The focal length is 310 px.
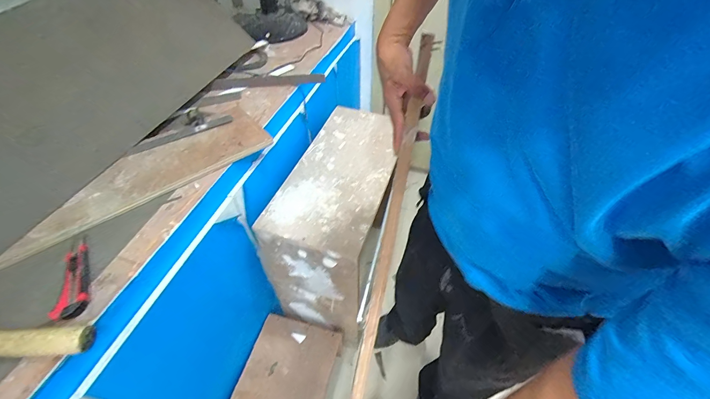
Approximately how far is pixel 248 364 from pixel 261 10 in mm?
1262

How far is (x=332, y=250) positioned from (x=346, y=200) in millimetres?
166

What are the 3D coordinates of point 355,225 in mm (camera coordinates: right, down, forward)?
(1, 67, 792)

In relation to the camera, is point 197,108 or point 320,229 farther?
point 197,108

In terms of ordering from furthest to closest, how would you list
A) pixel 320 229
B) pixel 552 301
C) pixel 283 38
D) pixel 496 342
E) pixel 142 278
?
pixel 283 38
pixel 320 229
pixel 142 278
pixel 496 342
pixel 552 301

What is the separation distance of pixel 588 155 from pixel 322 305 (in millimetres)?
930

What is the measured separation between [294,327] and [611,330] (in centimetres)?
100.1

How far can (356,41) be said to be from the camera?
4.331ft

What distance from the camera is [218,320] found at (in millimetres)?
827

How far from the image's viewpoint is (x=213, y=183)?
2.297 feet

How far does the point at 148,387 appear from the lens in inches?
23.90

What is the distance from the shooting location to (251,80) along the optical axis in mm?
1003

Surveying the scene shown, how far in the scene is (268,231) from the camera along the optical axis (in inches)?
30.88

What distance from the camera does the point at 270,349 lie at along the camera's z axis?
1004mm

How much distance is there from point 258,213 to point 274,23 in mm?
833

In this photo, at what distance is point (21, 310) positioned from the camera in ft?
1.658

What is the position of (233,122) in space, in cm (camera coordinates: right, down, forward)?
(-31.8, -20.1, 80.8)

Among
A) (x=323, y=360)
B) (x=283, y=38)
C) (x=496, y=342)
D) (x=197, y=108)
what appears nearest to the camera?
(x=496, y=342)

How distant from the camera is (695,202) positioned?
130mm

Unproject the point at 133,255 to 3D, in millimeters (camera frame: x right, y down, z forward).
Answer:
(-408, 103, 570)

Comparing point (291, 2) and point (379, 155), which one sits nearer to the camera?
point (379, 155)

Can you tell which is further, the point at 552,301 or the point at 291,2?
the point at 291,2

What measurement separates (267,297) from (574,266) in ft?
3.028
